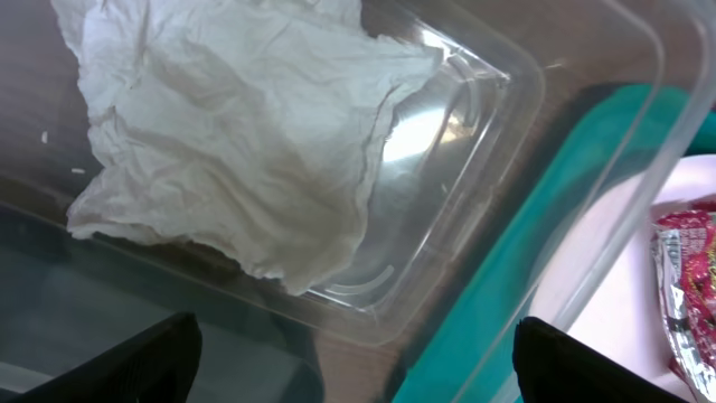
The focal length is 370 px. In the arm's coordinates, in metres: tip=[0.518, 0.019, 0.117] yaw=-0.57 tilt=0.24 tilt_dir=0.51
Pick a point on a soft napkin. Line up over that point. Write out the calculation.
Soft napkin: at (242, 90)
Where the gripper would land: (336, 221)
Offset right in the picture ~ -0.042 m
Offset up in the picture ~ 0.064 m
Picture right, in the arm's axes = (cos(yaw), sin(yaw)) = (cos(-0.57), sin(-0.57)) = (0.842, -0.540)
Picture up, in the arm's axes = (-sin(yaw), cos(yaw)) = (0.540, 0.842)
Move = offset right * picture right + offset up * picture up = -0.042 * (0.842, -0.540) + 0.064 * (0.540, 0.842) = (-0.001, 0.077) m
Target = tip + move = (0.518, 0.019) + (-0.001, 0.077) = (0.517, 0.096) m
Distance to move = sqrt((-0.001)**2 + 0.077**2) = 0.077 m
Already lined up (within 0.02 m)? 0.077 >= 0.02, so no
